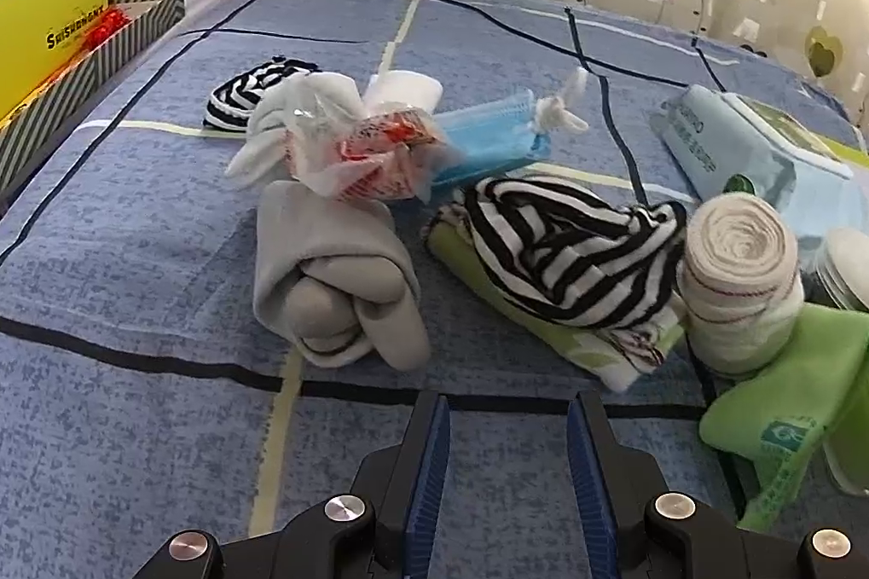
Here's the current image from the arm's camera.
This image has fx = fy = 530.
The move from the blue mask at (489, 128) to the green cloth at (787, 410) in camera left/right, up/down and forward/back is 4.1 inches to the right, 4.3 inches down and 2.2 inches back.
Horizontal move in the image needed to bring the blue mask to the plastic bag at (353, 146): left.
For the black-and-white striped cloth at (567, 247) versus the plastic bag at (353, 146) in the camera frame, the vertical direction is down.
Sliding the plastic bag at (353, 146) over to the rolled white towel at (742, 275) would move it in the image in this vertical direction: down.
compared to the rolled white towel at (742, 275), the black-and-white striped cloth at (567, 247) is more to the left in this shot.
